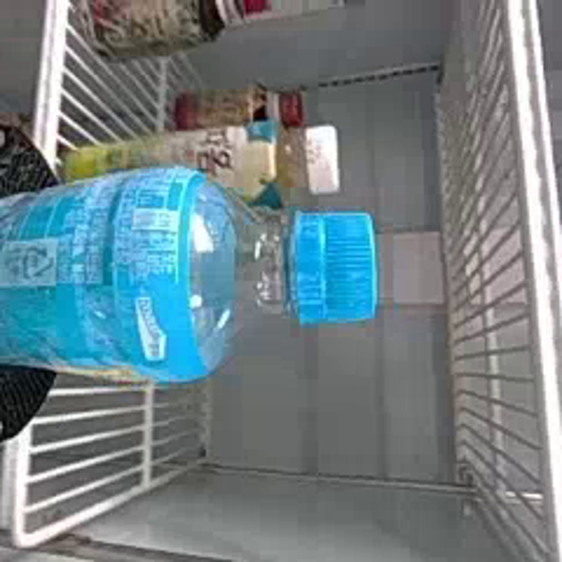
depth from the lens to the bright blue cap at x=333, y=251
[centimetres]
about 13.8 centimetres
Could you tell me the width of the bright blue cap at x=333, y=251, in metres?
about 0.023 metres
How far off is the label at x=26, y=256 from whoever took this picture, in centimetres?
about 13.4 centimetres
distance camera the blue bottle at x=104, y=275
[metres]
about 0.126 metres
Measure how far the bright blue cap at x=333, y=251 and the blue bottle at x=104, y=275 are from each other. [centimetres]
about 6.1 centimetres
